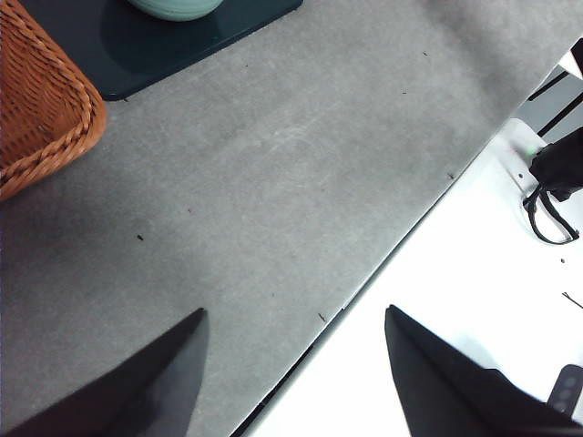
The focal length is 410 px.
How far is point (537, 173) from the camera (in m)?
0.483
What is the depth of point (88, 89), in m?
0.275
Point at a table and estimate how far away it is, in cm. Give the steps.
Position in the image: (272, 164)
Edges: (151, 86), (367, 277)
Size in pixels = sqrt((367 - 151)^2 + (277 - 86)^2) = 288 px
Actual size ≈ 25.5 cm
Depth = focal length * actual size / size in pixels = 410 * 25.5 / 288 = 36.3 cm
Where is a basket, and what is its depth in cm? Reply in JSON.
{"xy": [41, 109], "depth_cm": 30.1}
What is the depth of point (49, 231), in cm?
29.7
